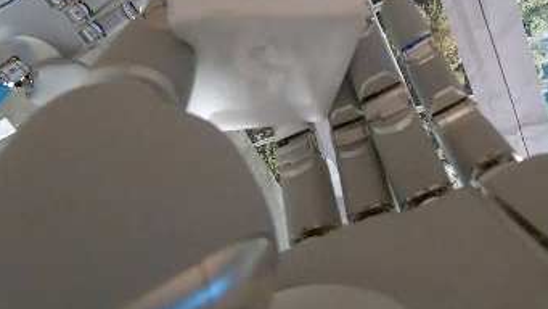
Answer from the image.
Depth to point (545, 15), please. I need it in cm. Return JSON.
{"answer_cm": 44.7}
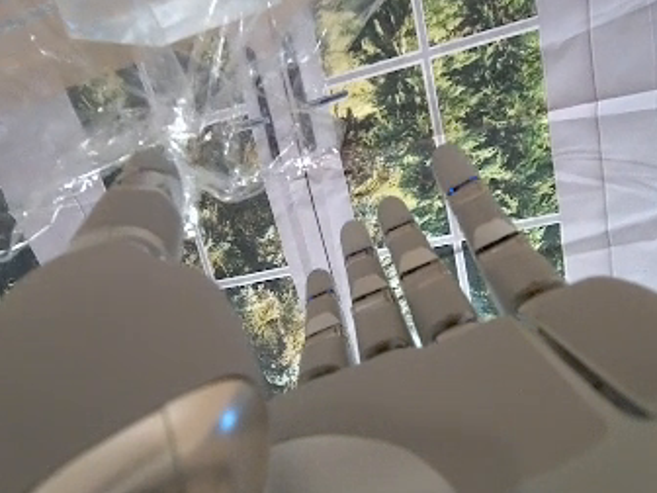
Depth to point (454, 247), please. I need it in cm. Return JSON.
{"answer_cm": 53.4}
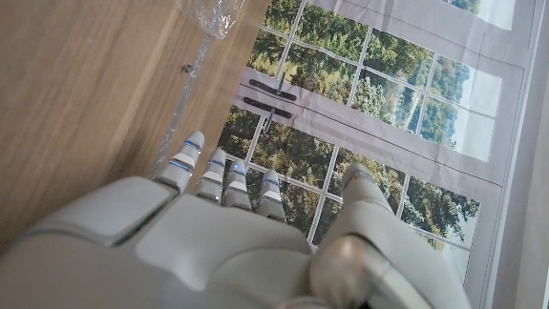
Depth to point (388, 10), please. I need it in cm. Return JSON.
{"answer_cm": 60.5}
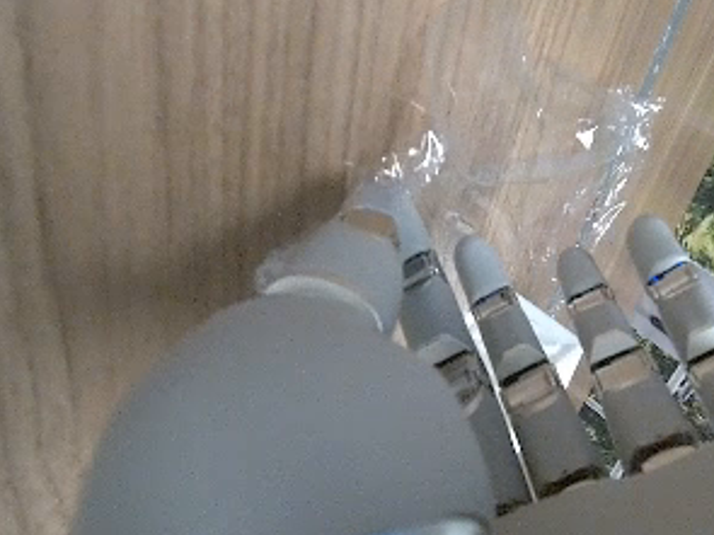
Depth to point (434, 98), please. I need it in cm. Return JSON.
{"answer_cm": 17.4}
